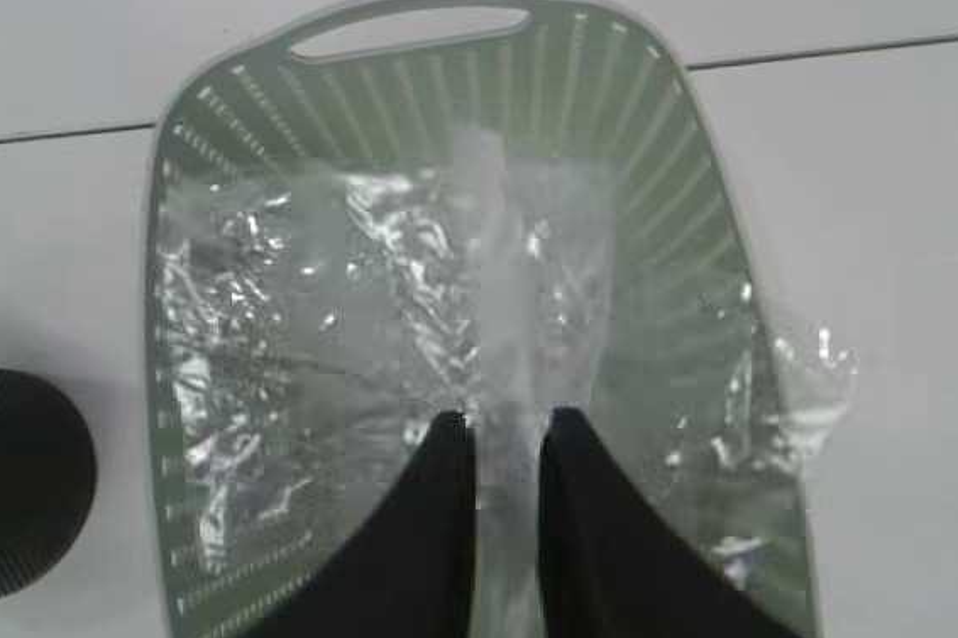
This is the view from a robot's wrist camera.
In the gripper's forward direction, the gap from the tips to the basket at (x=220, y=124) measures 14.0 cm.
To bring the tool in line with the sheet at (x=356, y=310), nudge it left.
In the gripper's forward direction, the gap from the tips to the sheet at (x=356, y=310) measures 14.4 cm.
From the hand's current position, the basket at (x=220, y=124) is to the left.
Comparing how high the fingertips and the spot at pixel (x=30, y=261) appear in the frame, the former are lower.
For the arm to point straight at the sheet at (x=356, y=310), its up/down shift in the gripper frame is 5.5 cm down.
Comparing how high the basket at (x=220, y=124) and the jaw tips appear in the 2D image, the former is higher.
